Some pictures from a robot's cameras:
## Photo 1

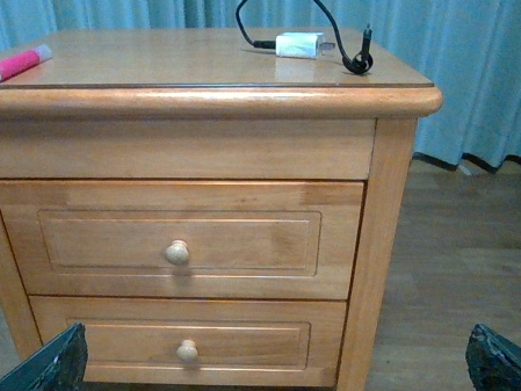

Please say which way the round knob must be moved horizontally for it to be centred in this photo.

Right

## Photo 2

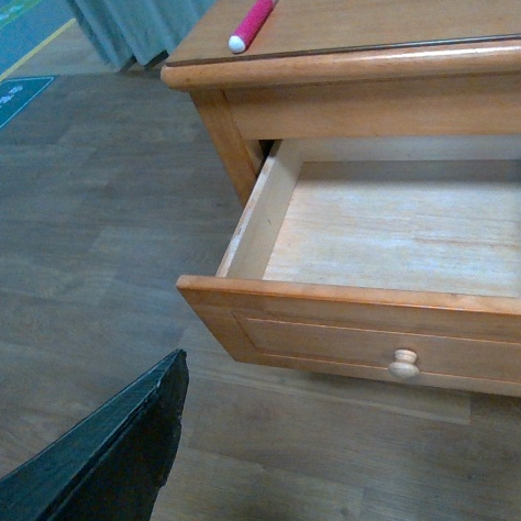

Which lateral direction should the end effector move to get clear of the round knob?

Left

